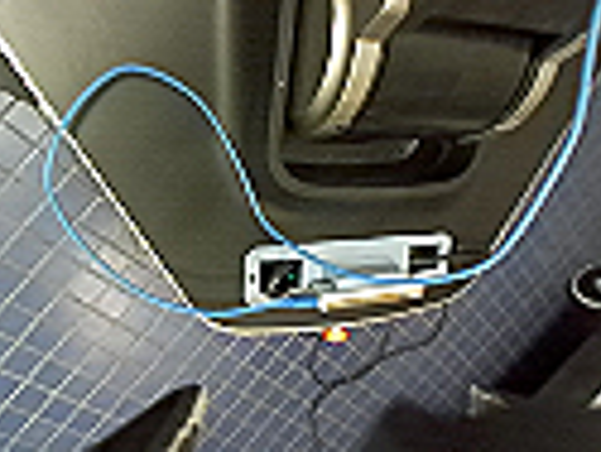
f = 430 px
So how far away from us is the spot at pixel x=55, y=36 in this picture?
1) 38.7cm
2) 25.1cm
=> 2) 25.1cm
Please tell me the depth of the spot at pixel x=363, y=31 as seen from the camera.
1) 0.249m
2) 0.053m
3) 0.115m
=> 1) 0.249m
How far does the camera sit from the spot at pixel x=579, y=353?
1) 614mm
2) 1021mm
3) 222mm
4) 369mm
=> 2) 1021mm
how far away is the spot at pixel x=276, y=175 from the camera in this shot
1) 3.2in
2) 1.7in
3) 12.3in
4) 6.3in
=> 3) 12.3in
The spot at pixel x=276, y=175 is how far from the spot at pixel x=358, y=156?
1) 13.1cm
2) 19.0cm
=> 1) 13.1cm
